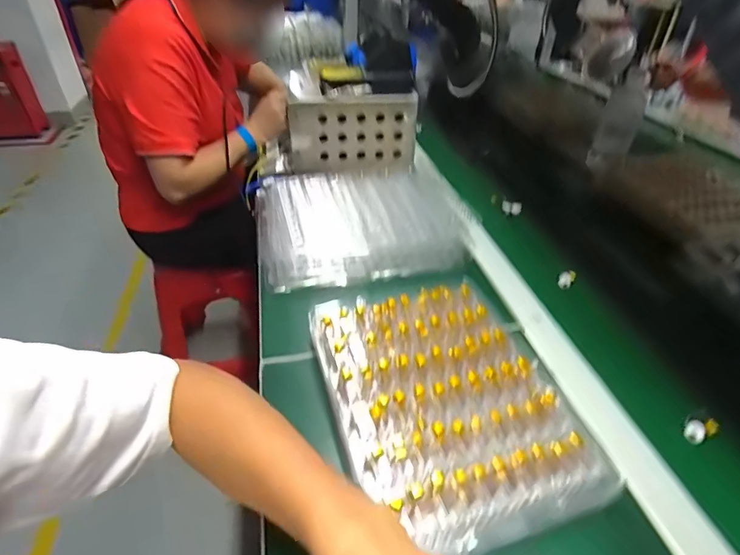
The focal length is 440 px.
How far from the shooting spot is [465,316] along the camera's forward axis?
47.6 centimetres

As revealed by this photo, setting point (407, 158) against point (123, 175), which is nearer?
point (407, 158)

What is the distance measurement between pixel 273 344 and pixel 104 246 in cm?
75.0

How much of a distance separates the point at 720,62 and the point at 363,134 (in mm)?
507

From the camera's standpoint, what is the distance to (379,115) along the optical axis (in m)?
0.701

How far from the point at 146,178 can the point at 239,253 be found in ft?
0.976

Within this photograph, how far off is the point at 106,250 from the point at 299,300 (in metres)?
0.766

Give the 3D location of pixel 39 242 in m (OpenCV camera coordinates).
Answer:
(-0.793, -0.084, 1.063)

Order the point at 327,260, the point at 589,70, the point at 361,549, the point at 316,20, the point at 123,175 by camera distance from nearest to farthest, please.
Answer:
the point at 361,549, the point at 327,260, the point at 123,175, the point at 589,70, the point at 316,20

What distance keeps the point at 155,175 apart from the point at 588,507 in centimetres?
88.4

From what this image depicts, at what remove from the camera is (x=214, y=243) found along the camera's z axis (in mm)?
1074

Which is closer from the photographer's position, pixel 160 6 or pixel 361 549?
pixel 361 549

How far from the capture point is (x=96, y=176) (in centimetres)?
96.8

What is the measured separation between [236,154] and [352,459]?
74.9 cm

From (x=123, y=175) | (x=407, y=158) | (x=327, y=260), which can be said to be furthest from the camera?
(x=123, y=175)

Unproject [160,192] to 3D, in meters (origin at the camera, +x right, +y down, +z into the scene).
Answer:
(-0.434, -0.177, 0.918)

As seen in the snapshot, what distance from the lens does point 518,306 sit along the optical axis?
0.546 metres

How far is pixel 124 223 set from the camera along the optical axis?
40.65 inches

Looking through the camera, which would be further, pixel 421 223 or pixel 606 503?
pixel 421 223

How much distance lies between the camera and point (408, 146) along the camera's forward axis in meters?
0.753

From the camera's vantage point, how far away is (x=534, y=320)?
1.755ft

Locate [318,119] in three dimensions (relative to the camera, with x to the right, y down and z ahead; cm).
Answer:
(-8.1, -24.5, 68.9)

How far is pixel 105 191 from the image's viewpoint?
0.997 m
